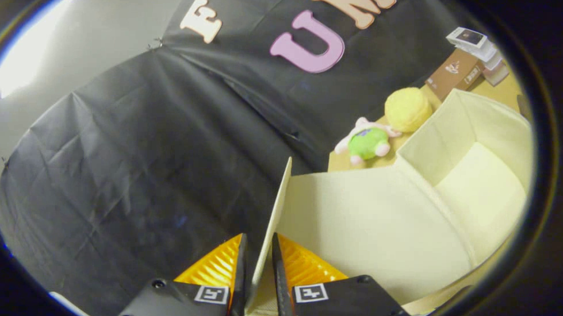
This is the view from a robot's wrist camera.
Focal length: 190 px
<question>I'd like the distance from the camera to the point at x=199, y=119. Tell me briefly.</question>
<answer>The distance between the lens and the point at x=199, y=119 is 34.8 in.</answer>
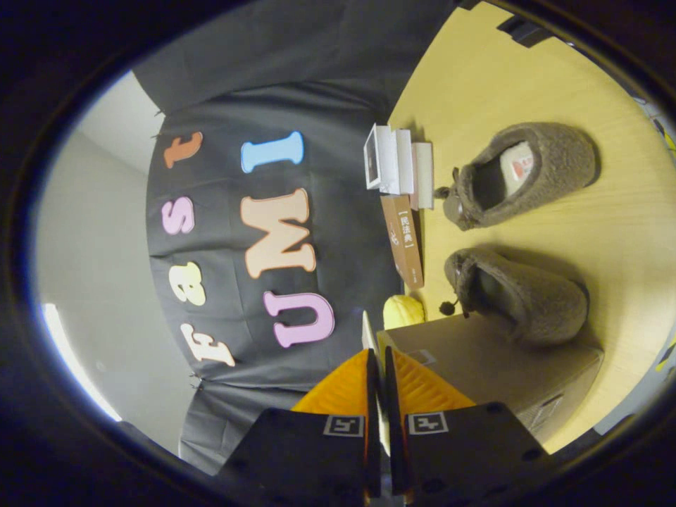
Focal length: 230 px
<question>I'd like the distance from the camera to the point at x=269, y=265. Tell me briefly.</question>
<answer>The distance between the lens and the point at x=269, y=265 is 38.9 in.</answer>
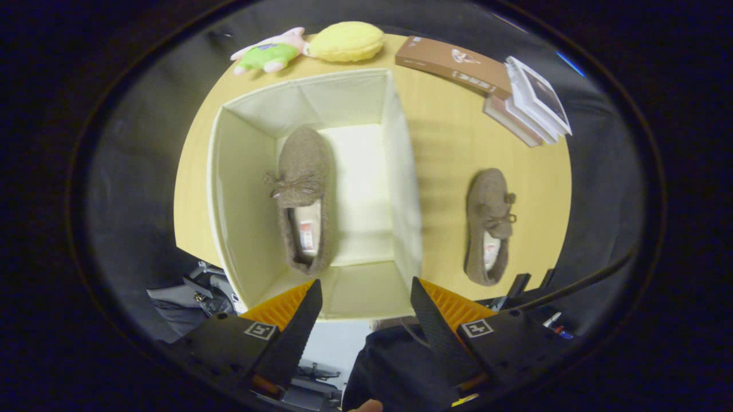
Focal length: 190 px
<question>I'd like the distance from the camera to the point at x=525, y=199. Tell me briefly.</question>
<answer>The distance between the lens and the point at x=525, y=199 is 12.7 in.</answer>
